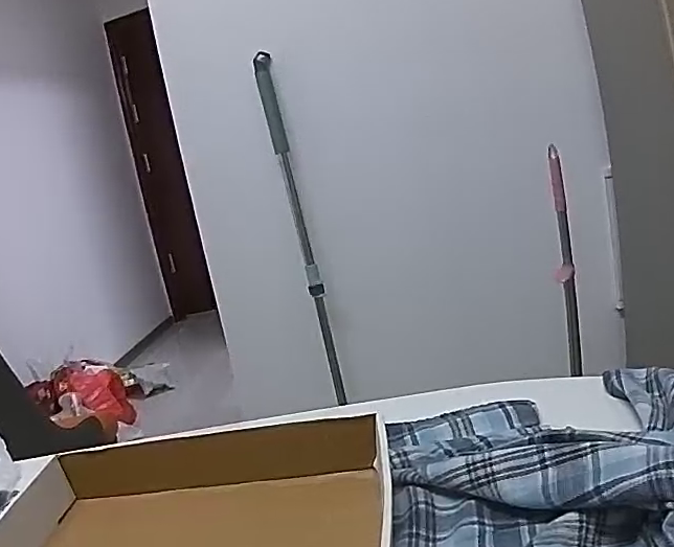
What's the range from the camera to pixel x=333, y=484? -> 15.5 inches
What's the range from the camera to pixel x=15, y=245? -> 108.6 inches
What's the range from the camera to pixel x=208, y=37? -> 55.4 inches
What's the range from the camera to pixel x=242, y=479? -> 16.3 inches
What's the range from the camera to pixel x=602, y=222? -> 54.5 inches
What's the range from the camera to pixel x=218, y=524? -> 14.6 inches
